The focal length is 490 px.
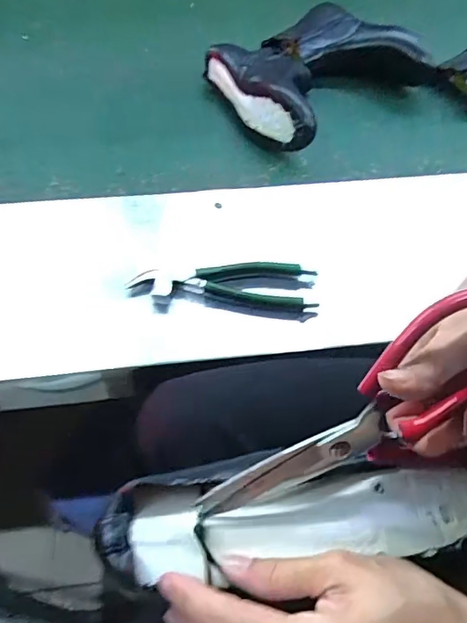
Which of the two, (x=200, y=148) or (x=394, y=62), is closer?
(x=200, y=148)

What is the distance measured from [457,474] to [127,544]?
196mm

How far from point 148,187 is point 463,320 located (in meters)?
0.478

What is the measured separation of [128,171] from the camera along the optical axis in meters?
0.671

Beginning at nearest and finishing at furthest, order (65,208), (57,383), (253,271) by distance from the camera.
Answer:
(57,383) → (253,271) → (65,208)

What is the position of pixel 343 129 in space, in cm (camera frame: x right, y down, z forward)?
(16.7, -27.7, 72.8)

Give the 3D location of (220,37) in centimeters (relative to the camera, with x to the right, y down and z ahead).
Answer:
(-3.4, -70.9, 122.7)

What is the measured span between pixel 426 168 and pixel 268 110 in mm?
227

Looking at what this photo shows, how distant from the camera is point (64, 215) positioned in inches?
22.75

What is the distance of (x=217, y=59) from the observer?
27.93 inches

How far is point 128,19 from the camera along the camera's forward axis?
1135 millimetres

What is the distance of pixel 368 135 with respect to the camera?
0.716m

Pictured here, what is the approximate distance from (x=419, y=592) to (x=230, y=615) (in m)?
0.088

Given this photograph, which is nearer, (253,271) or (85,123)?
(253,271)

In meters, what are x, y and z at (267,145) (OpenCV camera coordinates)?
(0.047, -0.228, 0.659)

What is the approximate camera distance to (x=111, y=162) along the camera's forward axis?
2.251 ft

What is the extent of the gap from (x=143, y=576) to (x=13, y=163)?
0.597 meters

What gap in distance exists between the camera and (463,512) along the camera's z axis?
0.288 metres

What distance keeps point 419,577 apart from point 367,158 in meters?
0.573

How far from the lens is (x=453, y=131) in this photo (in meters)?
0.715

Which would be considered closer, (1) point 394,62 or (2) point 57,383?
(2) point 57,383

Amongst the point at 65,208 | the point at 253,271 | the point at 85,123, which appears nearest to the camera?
the point at 253,271

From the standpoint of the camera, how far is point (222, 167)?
66.4 cm
